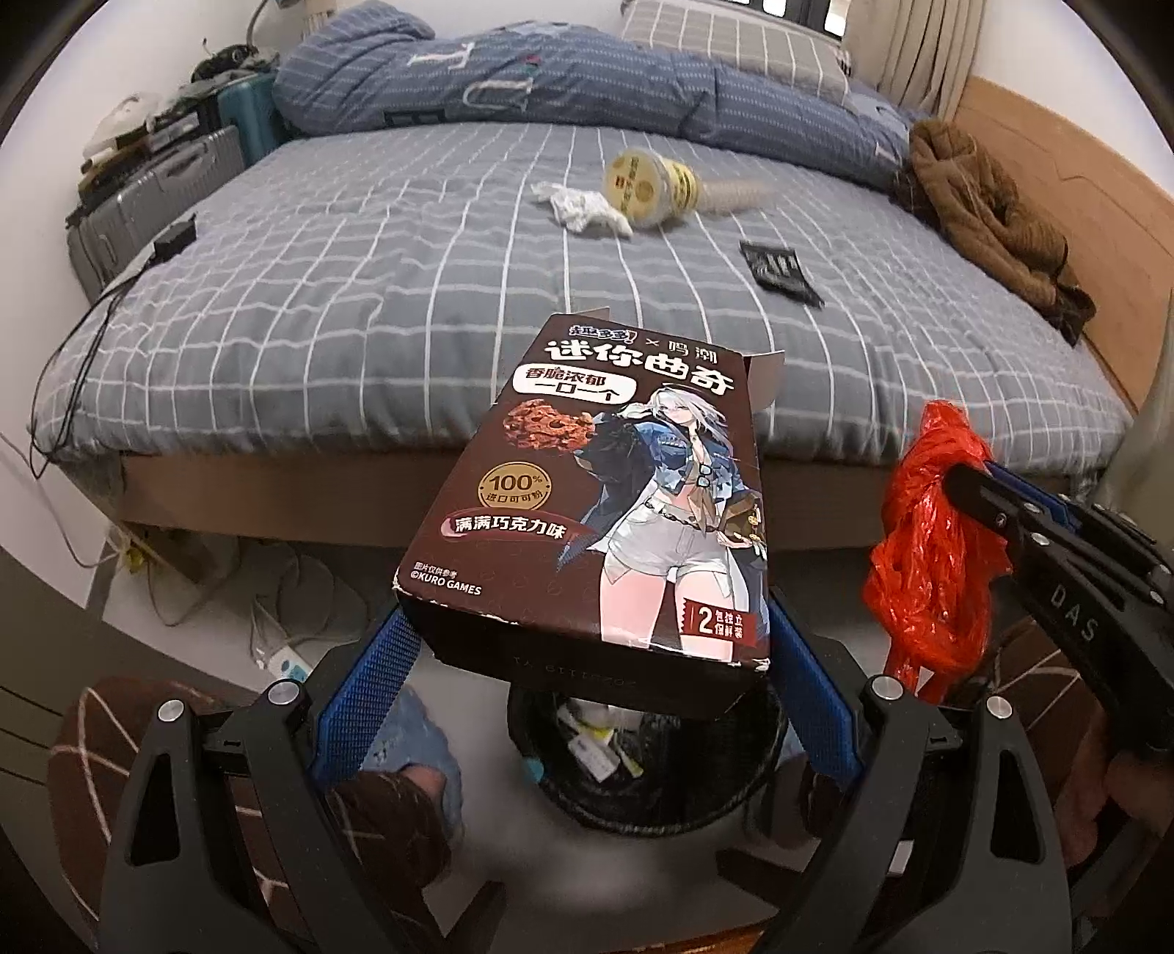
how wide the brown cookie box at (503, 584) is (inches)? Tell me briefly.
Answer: The width of the brown cookie box at (503, 584) is 3.5in.
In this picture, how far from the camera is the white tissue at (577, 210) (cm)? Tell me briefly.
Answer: Relative to the camera, the white tissue at (577, 210) sits at a depth of 37.3cm.
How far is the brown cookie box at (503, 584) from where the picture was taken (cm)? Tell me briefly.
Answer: The camera is separated from the brown cookie box at (503, 584) by 9.9cm.
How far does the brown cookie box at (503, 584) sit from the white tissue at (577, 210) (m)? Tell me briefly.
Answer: Between the white tissue at (577, 210) and the brown cookie box at (503, 584), the distance is 0.393m.
